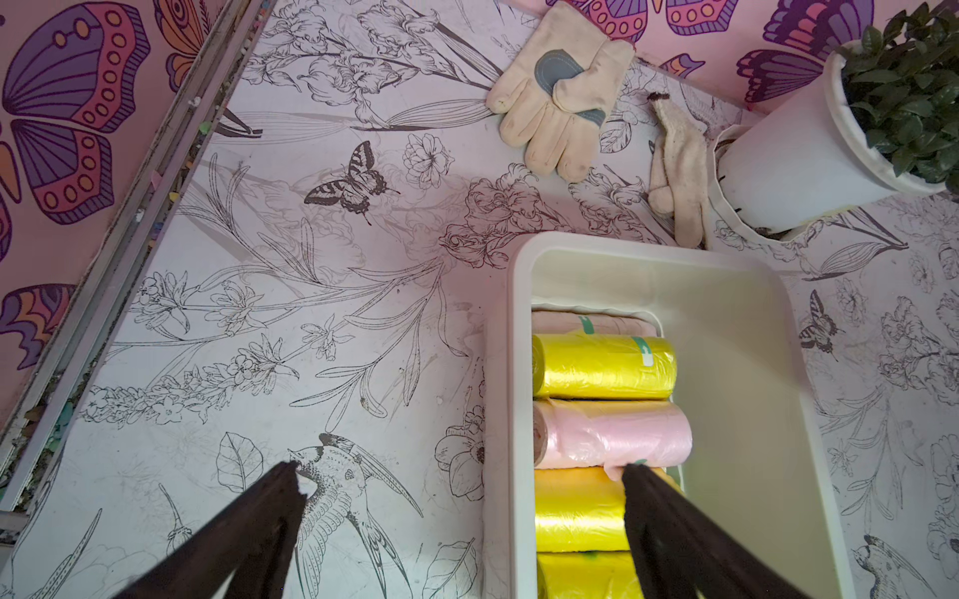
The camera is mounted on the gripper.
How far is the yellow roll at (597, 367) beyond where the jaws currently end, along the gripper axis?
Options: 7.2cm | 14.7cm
14.7cm
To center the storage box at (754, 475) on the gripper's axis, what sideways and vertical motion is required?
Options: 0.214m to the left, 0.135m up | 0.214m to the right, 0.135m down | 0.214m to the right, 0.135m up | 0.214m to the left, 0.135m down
0.214m to the right, 0.135m down
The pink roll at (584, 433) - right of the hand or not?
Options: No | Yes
Yes
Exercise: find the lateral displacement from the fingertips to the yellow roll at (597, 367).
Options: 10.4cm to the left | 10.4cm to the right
10.4cm to the right
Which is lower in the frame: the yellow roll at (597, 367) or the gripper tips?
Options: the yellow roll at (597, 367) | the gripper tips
the gripper tips
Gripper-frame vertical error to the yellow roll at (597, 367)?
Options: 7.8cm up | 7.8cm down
7.8cm down
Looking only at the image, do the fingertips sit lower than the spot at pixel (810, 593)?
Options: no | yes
no
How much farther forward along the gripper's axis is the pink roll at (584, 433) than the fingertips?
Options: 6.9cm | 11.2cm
11.2cm
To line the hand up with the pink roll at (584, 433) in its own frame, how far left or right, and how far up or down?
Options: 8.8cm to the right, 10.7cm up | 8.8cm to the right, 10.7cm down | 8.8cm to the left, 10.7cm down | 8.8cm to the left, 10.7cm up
8.8cm to the right, 10.7cm down
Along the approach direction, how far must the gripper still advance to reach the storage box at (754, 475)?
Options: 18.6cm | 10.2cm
10.2cm
